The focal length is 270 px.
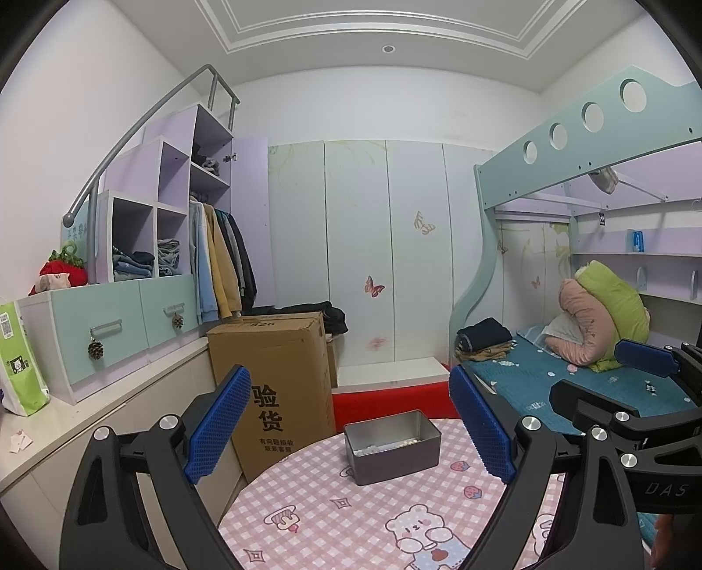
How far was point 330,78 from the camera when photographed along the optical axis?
1549 millimetres

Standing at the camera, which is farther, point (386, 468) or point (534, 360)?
point (534, 360)

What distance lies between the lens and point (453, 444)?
423mm

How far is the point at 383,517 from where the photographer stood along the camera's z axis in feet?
0.917

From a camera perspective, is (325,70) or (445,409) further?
(325,70)

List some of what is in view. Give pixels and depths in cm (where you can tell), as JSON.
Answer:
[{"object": "tall cardboard box", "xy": [276, 386], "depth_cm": 98.7}, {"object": "round table", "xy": [334, 518], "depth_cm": 28.3}, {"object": "open grey metal tin", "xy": [391, 446]}]

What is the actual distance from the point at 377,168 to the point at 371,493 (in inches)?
67.30

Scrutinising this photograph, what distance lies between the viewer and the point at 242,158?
1.497 m

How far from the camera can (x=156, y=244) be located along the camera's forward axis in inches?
32.49

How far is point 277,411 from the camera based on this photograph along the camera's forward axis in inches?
39.42

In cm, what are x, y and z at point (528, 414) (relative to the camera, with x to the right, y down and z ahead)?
(70.0, 48.0, 84.2)

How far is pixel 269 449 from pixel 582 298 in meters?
1.824

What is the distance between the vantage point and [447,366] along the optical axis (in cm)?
172.9

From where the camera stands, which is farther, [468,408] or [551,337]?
[551,337]

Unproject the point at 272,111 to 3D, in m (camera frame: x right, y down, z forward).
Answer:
(-0.577, -1.309, 1.564)

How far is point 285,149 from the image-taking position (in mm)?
1593

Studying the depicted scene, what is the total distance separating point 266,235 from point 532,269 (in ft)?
6.136

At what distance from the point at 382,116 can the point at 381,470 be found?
196.2 centimetres
